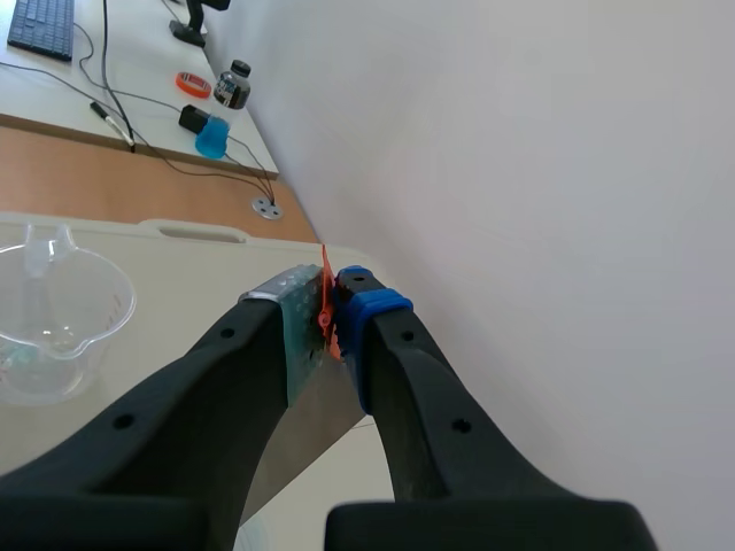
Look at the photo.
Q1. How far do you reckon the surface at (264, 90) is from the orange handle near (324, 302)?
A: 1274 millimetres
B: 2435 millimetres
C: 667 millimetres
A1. A

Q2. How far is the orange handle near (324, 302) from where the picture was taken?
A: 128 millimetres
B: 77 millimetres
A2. A

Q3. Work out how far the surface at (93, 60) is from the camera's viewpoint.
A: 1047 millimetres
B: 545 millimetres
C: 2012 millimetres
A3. A

